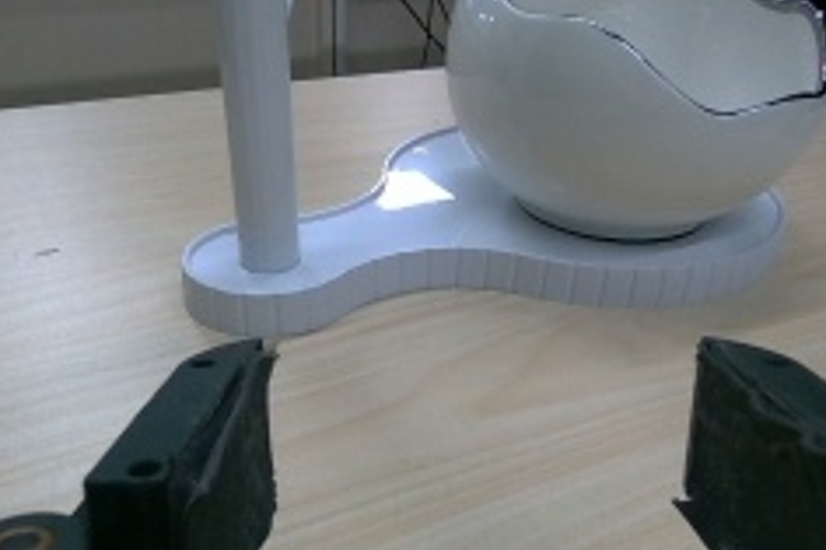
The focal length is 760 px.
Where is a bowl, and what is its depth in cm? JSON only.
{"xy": [638, 75], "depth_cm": 21.7}
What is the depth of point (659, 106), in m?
0.221
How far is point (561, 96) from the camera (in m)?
0.227
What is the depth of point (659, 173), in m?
0.236
